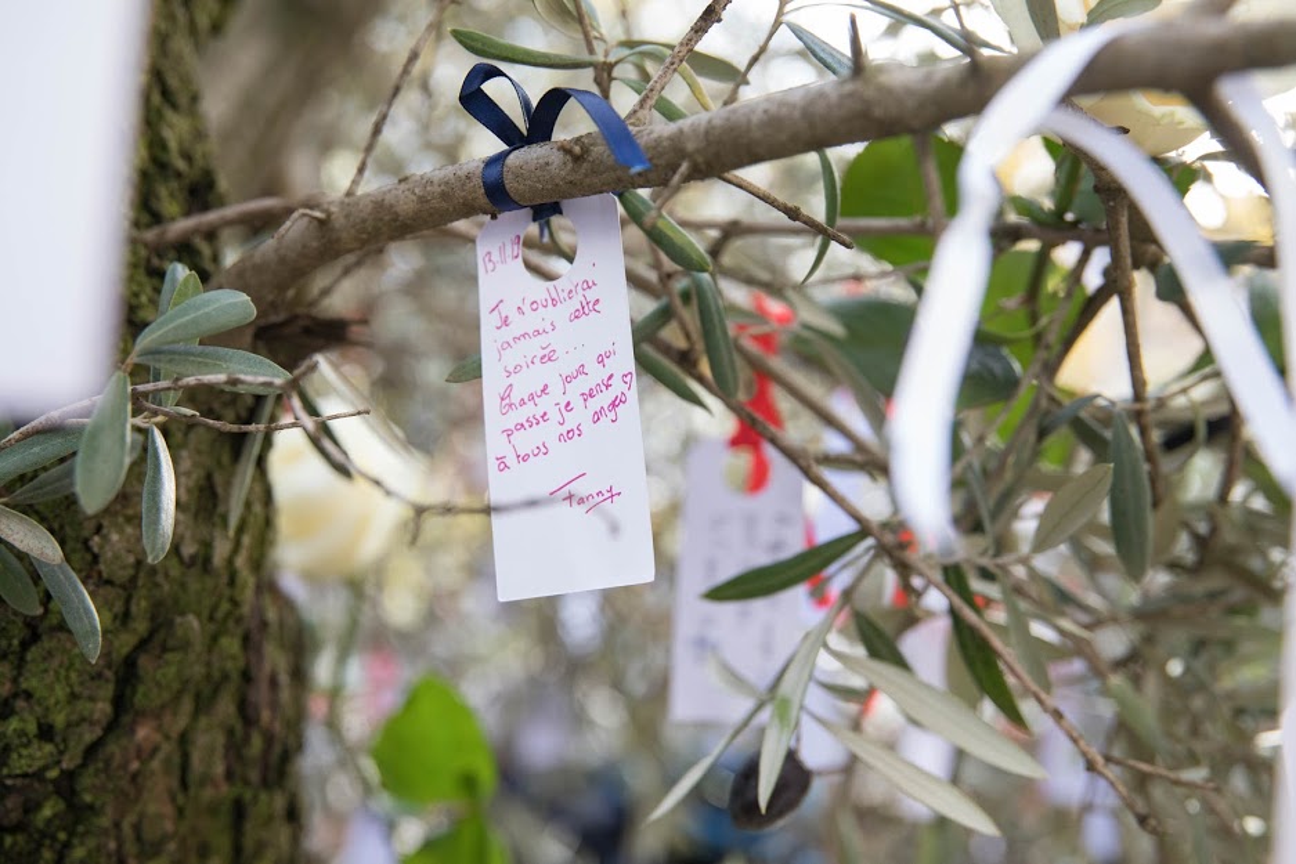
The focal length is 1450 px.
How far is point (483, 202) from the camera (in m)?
0.341
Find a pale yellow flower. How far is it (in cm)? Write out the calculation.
Location: (339, 502)
Endpoints: (309, 577), (372, 418)
Apparent span = sqrt((372 - 309)**2 + (577 - 418)**2) = 171 px
Actual span ~ 6.7 cm
Distance = focal length * actual span / apparent span = 1450 * 6.7 / 171 = 56.8 cm
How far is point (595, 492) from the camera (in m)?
0.346
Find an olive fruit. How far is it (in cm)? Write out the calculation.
Location: (778, 798)
Endpoints: (729, 816), (807, 769)
Apparent span = sqrt((807 - 729)**2 + (816 - 769)**2) = 91 px
Actual span ~ 2.6 cm
Distance = focal length * actual span / apparent span = 1450 * 2.6 / 91 = 41.4 cm
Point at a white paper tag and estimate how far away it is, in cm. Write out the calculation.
Location: (563, 414)
Endpoints: (563, 203), (571, 590)
Apparent span = sqrt((571 - 563)**2 + (590 - 203)**2) = 387 px
Actual span ~ 9.3 cm
Distance = focal length * actual span / apparent span = 1450 * 9.3 / 387 = 34.8 cm
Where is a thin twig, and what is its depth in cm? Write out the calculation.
Location: (935, 581)
Endpoints: (657, 340), (1163, 830)
Apparent span = sqrt((1163 - 657)**2 + (830 - 340)**2) = 704 px
Actual span ~ 18.5 cm
Distance = focal length * actual span / apparent span = 1450 * 18.5 / 704 = 38.1 cm
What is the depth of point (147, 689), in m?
0.398
